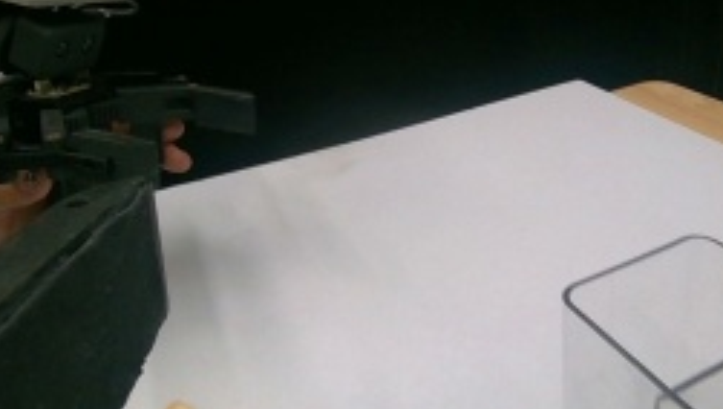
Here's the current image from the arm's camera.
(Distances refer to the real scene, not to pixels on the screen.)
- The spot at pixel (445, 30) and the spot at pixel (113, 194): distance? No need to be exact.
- 114 cm.
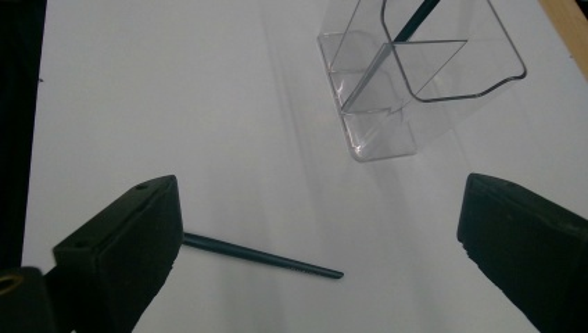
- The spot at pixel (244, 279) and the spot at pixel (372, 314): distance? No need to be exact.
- 9 cm.
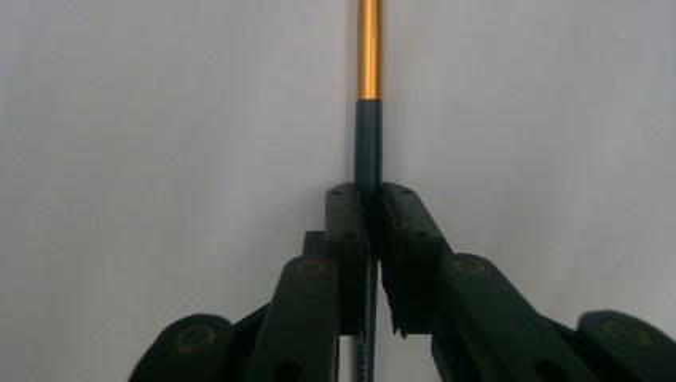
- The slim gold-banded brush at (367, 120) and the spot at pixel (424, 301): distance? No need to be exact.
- 5 cm.
